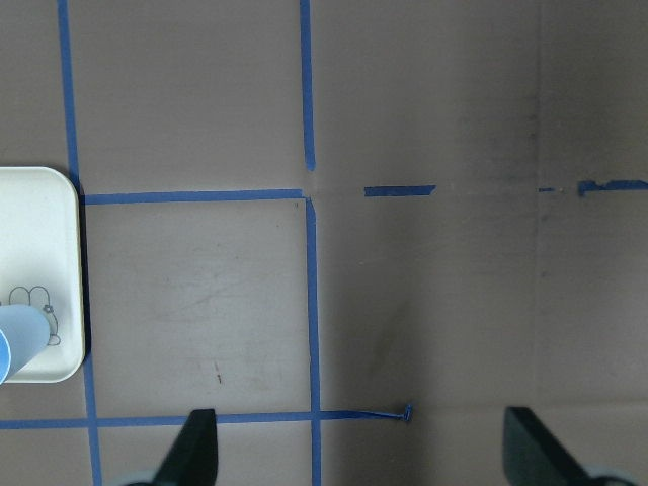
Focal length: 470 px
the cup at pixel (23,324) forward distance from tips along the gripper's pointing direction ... 0.284 m.
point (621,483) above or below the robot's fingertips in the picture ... Below.
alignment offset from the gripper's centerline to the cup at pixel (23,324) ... 0.302 m to the left and 0.049 m down.
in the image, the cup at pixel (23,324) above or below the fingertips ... Above.
